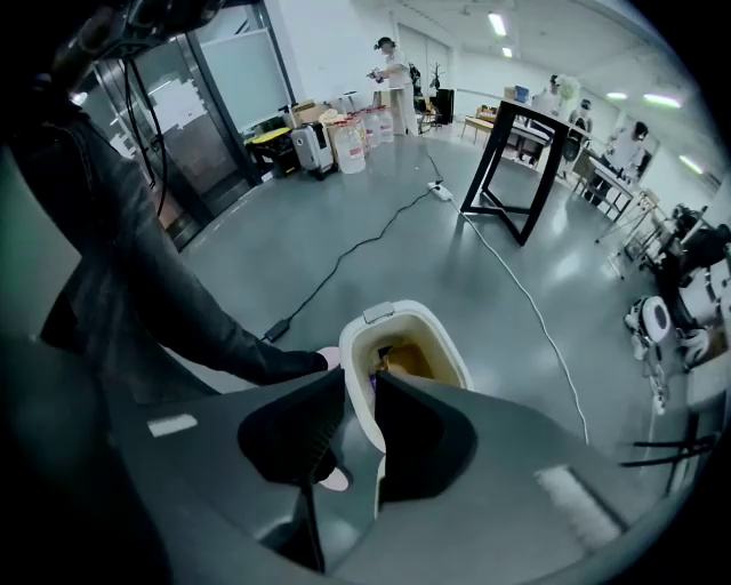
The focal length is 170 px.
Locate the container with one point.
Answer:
(410,337)

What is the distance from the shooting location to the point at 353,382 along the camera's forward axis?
28.2 cm

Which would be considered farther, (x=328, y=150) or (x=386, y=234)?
(x=328, y=150)

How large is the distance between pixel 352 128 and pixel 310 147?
1.370 feet

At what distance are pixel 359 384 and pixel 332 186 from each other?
1607 mm

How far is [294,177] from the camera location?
67.92 inches

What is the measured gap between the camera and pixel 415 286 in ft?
2.623

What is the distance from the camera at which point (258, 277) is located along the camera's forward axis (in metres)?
0.992

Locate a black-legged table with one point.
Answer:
[520,171]

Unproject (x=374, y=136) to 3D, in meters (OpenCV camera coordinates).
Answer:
(0.158, -1.945, 1.814)

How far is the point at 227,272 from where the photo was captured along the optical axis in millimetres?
1074

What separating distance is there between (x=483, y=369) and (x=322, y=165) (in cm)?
195.2

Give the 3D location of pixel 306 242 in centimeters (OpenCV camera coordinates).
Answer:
(-36.0, -28.7, 107.8)

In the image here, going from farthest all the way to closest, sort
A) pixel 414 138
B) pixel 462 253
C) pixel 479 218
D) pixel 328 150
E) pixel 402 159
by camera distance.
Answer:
1. pixel 414 138
2. pixel 402 159
3. pixel 328 150
4. pixel 479 218
5. pixel 462 253

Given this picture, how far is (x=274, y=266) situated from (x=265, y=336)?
45.8 centimetres

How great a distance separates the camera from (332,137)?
1.295 meters

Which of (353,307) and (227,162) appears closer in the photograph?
(353,307)

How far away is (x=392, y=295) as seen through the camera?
31.28 inches

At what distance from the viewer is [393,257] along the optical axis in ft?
2.975
